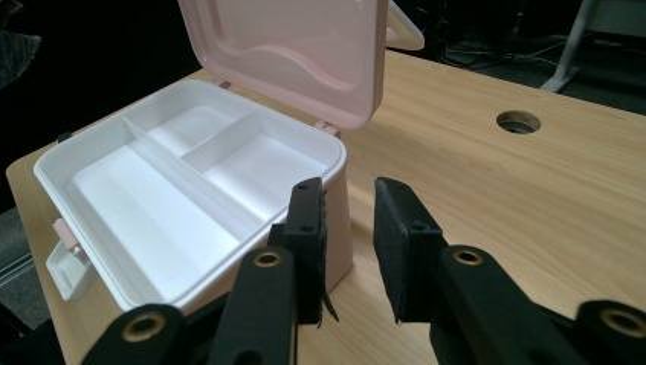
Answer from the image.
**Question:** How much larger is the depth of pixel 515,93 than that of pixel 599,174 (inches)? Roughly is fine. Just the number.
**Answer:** 5

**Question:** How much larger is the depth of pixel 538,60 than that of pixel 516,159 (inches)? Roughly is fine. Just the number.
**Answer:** 50

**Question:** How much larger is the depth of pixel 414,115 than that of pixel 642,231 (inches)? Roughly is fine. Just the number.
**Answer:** 6

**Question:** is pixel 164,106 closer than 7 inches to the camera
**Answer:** no

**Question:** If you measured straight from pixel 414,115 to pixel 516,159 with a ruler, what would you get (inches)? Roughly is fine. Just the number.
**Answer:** 6

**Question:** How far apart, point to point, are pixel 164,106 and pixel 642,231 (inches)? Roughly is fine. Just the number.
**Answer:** 18

